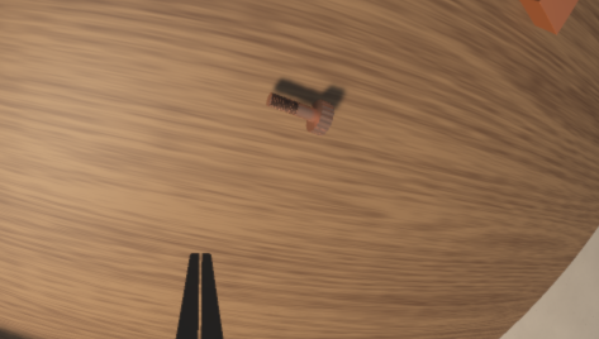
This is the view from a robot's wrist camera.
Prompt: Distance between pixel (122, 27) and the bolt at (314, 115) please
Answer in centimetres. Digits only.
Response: 17.1

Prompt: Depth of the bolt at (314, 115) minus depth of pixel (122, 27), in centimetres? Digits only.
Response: 5.5

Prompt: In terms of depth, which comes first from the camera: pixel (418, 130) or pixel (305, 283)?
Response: pixel (418, 130)

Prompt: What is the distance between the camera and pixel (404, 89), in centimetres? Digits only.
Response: 32.2

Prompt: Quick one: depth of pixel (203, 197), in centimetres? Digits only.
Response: 34.9

